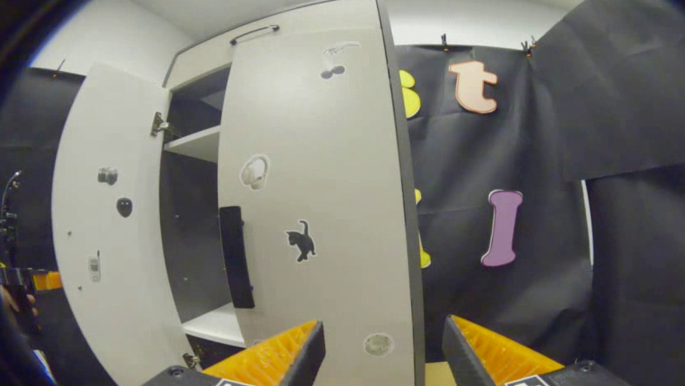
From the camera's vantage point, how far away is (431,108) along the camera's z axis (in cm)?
88.2

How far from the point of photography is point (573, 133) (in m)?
0.614

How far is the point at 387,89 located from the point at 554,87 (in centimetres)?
81.5

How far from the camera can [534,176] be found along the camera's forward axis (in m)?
0.743

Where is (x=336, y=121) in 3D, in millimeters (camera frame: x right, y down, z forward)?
(-11, -120, 380)

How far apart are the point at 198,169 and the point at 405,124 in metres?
0.522

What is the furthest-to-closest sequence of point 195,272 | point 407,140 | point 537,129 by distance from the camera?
point 537,129
point 195,272
point 407,140

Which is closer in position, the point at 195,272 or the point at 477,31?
the point at 195,272

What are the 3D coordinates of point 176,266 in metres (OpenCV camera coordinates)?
(-0.371, 0.167, 0.475)

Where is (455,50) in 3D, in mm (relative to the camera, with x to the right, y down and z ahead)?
(444, -702, 887)

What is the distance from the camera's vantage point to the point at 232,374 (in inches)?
3.06

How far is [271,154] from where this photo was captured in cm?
39.5

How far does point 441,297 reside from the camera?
0.825 meters

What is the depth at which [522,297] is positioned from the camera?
0.729m

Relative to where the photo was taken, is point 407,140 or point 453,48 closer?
point 407,140

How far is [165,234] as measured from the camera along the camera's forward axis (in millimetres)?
461

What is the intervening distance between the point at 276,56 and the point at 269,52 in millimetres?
26

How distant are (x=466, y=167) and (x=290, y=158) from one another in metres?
0.663

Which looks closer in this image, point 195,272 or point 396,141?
point 396,141

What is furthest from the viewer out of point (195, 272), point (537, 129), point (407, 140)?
point (537, 129)

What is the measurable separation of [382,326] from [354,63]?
0.473 m

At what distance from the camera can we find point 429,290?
0.837m

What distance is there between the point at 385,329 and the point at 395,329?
1.6 cm
